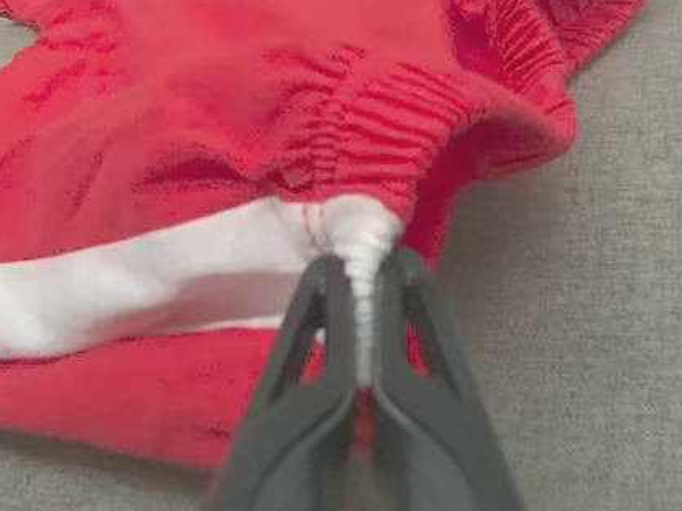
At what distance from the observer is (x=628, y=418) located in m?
0.14

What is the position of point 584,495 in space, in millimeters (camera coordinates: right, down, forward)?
(39, 39, 133)

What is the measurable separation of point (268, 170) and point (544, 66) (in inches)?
3.46

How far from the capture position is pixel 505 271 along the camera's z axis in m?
0.17

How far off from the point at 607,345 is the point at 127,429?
87 mm

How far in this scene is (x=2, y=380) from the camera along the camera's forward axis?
15.7 centimetres

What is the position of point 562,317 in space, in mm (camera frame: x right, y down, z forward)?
(42, 12, 157)

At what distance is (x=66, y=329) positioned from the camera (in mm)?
146

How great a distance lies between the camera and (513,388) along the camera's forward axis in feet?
0.49

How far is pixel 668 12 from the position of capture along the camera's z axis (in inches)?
8.56

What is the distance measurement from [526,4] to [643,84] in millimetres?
39

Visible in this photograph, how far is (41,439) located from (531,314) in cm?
10.9

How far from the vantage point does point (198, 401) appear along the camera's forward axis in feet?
0.43

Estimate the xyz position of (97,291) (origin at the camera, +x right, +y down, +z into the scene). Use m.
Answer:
(-0.042, 0.006, 0.140)

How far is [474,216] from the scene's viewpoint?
0.599 feet

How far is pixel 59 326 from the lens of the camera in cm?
14.7

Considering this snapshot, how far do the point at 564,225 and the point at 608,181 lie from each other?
1.6 cm
